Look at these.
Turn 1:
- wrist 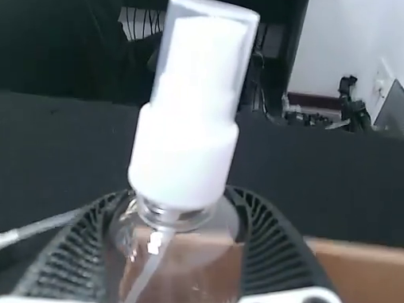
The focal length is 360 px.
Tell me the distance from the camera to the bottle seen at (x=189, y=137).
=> 9.2 cm
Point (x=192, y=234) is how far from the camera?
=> 10.4 cm
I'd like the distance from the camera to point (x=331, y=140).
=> 29.8 cm
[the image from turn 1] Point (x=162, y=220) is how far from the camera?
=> 10.3 cm
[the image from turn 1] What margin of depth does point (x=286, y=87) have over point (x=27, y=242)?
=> 147.3 cm
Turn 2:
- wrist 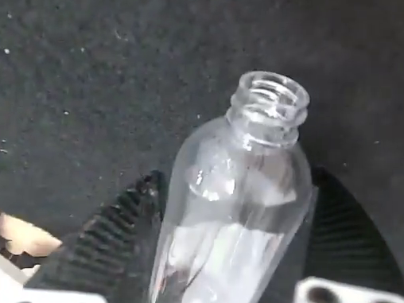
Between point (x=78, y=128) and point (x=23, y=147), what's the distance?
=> 2.9 cm
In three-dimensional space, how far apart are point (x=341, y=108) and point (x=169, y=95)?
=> 5.6 cm
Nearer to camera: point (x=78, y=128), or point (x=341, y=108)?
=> point (x=341, y=108)
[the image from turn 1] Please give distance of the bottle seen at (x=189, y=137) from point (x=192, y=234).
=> 2.9 cm
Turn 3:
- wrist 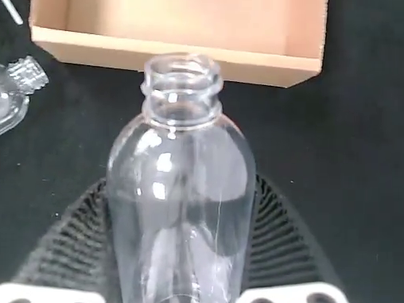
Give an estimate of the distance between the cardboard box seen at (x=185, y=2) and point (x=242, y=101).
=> 7.6 cm
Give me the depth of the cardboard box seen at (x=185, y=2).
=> 23.6 cm
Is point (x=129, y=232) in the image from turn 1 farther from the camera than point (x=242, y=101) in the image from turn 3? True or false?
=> false
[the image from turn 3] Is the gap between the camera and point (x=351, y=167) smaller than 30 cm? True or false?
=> true
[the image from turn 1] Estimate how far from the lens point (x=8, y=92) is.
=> 32.3 cm
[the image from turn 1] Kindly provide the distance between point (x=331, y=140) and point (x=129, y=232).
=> 23.4 cm
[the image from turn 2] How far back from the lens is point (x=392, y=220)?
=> 13.8 cm
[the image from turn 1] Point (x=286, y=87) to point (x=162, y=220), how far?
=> 165.7 cm
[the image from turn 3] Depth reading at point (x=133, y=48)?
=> 18.1 cm
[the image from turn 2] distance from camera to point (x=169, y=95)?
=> 12.3 cm
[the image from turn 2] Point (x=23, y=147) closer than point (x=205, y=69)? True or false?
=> false
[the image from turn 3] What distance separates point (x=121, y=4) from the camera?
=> 23.2 cm
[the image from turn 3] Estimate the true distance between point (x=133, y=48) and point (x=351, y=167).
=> 16.9 cm
